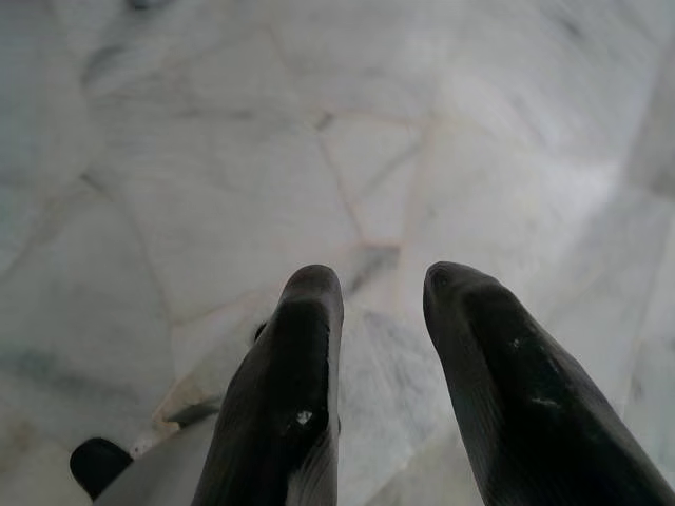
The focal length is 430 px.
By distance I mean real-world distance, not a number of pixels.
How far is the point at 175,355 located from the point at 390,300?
34.1cm

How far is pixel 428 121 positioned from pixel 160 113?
1.594ft

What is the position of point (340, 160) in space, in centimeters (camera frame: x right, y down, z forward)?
(0.4, -14.1, 68.2)

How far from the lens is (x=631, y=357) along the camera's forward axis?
65.8 centimetres

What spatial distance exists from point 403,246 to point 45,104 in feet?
2.54

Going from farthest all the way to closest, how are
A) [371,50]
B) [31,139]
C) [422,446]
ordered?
[31,139] > [371,50] > [422,446]

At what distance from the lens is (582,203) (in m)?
0.68

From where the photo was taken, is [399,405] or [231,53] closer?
[399,405]

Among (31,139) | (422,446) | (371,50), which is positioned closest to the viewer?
(422,446)

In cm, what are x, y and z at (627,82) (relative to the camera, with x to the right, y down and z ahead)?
(54.5, -31.3, 79.5)

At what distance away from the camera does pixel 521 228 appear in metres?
0.67

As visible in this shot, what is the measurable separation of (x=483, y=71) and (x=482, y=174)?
196mm

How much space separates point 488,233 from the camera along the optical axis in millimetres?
672

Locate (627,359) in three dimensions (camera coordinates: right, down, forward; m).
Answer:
(0.451, 0.174, 0.658)

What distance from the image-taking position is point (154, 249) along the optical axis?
0.67m

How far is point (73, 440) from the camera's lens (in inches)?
25.05

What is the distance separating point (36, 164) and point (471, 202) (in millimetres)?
806

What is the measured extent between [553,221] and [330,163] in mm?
369

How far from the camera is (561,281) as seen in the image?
668 mm

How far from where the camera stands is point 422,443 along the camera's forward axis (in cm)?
64.1

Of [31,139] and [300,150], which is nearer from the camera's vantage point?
[300,150]

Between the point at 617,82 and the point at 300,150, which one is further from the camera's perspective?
the point at 617,82

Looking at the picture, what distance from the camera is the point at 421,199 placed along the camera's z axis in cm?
67.5
